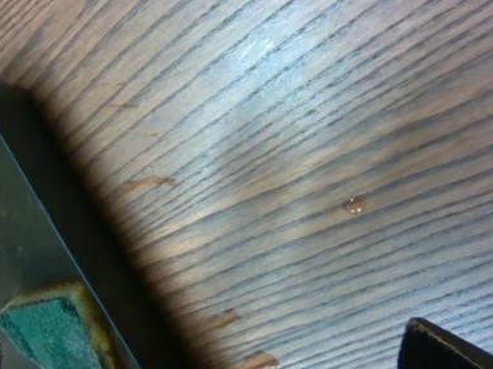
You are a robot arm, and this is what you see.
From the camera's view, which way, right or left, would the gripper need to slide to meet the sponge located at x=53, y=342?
left
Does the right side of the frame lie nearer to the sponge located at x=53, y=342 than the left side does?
no
